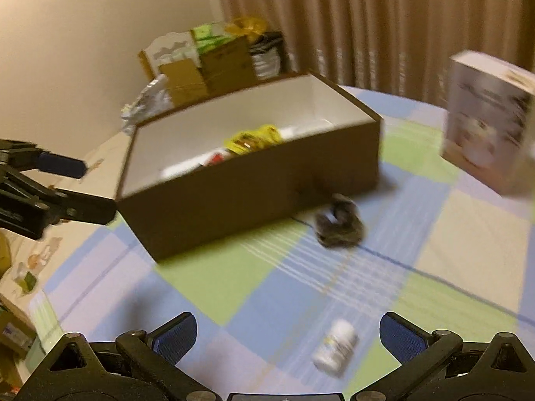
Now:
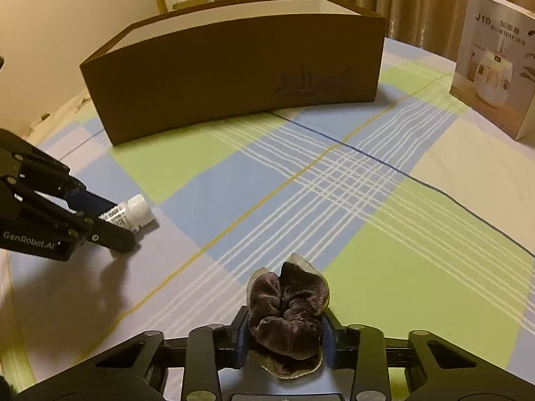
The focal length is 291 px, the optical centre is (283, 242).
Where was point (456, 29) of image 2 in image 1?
[432, 48]
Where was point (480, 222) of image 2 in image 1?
[471, 298]
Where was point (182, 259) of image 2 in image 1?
[256, 372]
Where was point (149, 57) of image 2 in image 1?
[180, 192]
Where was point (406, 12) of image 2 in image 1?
[382, 39]
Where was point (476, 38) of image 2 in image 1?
[462, 106]
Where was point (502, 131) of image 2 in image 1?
[490, 188]
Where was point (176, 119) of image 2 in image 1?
[211, 236]
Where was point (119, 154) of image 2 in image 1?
[166, 273]
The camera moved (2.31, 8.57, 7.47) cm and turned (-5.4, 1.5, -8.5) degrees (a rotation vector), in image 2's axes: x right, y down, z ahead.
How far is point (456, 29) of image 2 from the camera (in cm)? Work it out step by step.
In image 1: (432, 48)
Lens distortion: too large to triangulate
Depth by eye ≈ 93.9 cm
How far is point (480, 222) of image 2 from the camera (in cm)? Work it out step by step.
In image 1: (471, 298)
Lens distortion: too large to triangulate
Depth by eye ≈ 21.2 cm
